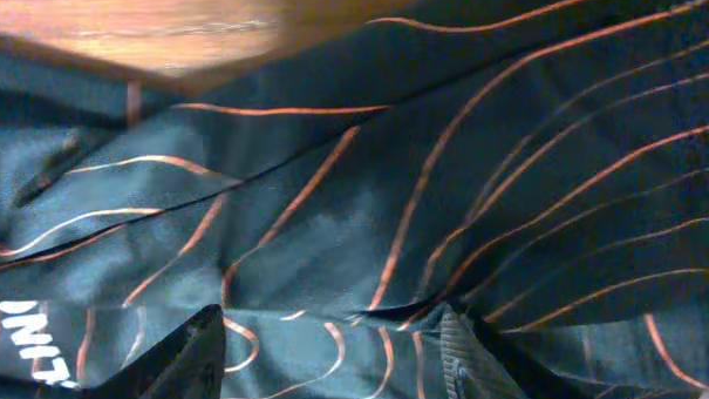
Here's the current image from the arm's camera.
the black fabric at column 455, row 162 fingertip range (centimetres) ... 5.1
